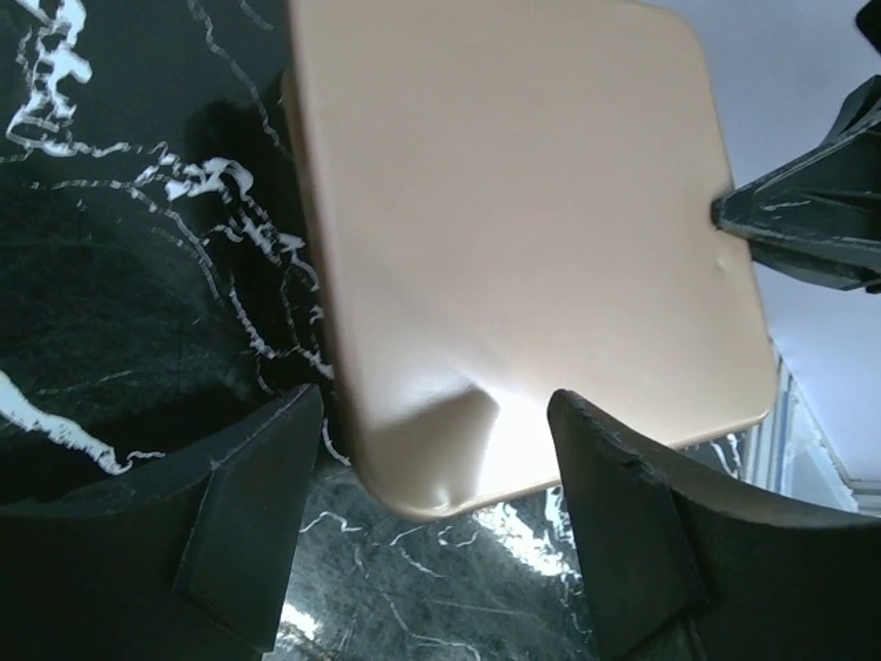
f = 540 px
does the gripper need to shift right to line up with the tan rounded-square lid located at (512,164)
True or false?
true
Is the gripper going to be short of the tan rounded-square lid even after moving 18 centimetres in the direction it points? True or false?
false
